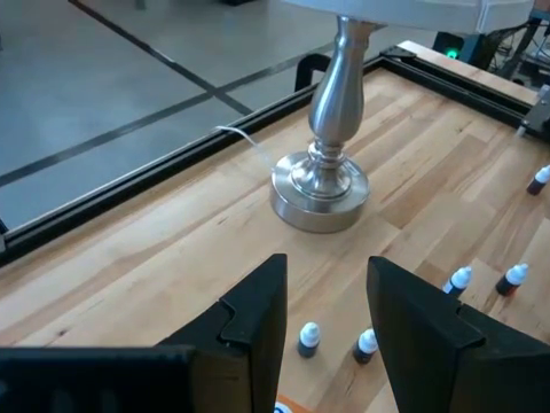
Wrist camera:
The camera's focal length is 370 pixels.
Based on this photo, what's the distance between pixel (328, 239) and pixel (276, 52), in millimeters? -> 3042 mm
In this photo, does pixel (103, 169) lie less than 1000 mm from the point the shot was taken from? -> no
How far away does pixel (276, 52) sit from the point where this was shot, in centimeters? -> 318.2 cm
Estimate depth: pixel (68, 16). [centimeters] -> 335.0 cm
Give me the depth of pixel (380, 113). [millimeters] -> 681 mm
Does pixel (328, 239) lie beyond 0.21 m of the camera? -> yes
